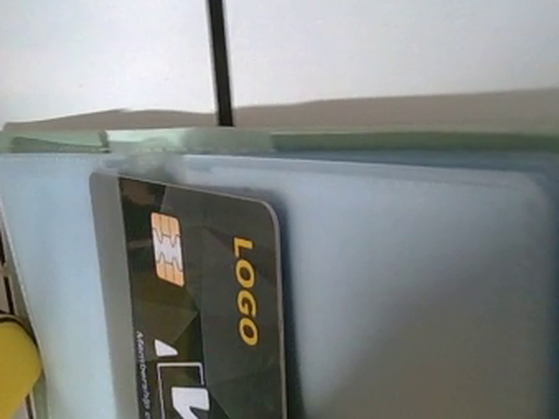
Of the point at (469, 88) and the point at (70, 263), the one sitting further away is the point at (70, 263).
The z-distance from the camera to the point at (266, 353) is 9.2 cm.
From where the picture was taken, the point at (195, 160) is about 10.2 cm away.
